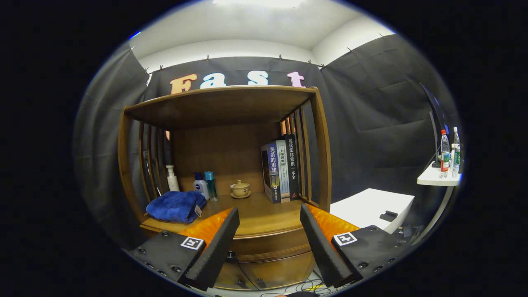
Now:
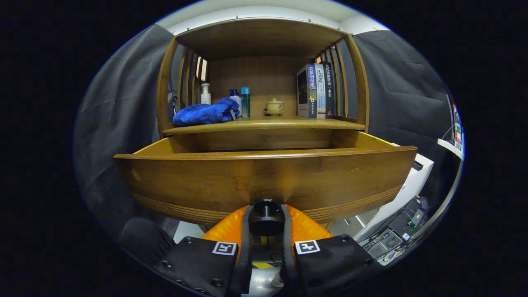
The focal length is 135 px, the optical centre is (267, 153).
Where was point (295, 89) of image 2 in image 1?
[260, 166]
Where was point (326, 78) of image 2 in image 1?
[289, 158]
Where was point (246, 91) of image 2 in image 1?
[209, 177]
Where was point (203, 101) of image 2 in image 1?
[170, 185]
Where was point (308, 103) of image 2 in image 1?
[271, 189]
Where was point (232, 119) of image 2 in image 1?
[198, 216]
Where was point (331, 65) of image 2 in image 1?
[294, 137]
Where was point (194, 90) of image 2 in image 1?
[159, 172]
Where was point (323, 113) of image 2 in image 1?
[287, 197]
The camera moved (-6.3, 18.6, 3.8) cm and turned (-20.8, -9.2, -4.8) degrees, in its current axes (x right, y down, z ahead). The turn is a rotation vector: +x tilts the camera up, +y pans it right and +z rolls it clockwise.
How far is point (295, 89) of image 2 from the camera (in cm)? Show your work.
Match in image 1: (260, 166)
Lens distortion: too large to triangulate
Depth ≈ 58.7 cm
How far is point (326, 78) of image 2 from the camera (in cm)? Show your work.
Match in image 1: (289, 158)
Lens distortion: too large to triangulate
Depth ≈ 39.7 cm
